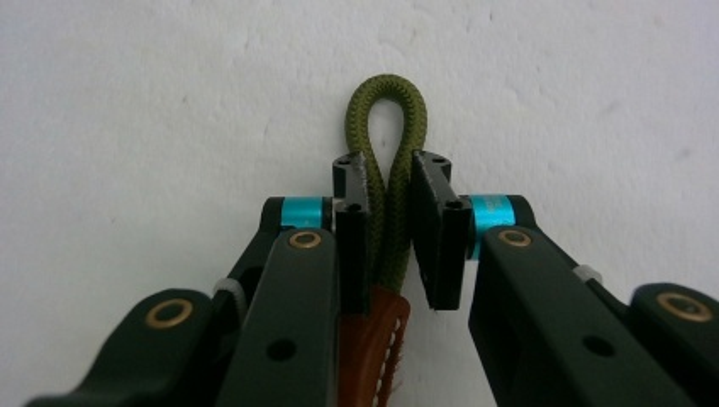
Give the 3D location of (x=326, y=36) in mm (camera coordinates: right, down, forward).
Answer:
(-11, -58, 127)

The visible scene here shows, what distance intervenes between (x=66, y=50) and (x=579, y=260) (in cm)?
17.8

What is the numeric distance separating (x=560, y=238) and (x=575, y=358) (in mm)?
71

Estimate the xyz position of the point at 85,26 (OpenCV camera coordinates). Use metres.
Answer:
(-0.094, -0.061, 0.125)

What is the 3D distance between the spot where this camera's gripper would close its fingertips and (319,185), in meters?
0.024

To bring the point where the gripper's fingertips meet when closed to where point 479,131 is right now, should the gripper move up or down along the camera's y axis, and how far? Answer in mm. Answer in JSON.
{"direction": "up", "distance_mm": 30}

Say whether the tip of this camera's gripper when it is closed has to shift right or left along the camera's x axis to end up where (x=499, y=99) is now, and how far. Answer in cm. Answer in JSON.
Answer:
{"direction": "right", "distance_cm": 3.8}

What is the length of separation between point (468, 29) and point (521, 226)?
0.082 m

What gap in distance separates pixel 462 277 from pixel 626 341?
34mm

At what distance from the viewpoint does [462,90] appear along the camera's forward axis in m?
0.123

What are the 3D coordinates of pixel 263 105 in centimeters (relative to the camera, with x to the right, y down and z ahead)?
(-3.1, -3.1, 11.9)

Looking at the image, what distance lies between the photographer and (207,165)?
11.3 centimetres

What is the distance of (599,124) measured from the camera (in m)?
0.121

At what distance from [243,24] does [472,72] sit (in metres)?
0.081

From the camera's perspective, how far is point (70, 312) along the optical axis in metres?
0.101

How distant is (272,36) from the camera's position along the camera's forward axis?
0.415 feet

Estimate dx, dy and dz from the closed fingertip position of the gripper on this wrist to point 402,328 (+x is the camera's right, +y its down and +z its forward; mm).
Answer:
(3, 26, -17)

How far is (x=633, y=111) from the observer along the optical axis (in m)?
0.123

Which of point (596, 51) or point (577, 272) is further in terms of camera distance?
point (596, 51)

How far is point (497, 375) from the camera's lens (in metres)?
0.068

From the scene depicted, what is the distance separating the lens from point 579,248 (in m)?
0.110

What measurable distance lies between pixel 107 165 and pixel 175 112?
2.6cm

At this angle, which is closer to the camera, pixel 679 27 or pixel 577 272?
pixel 577 272

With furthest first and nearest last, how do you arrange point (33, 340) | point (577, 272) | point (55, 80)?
1. point (55, 80)
2. point (33, 340)
3. point (577, 272)

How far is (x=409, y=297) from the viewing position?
9.8 centimetres

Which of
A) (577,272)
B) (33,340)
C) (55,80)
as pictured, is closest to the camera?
(577,272)

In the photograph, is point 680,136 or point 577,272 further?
point 680,136
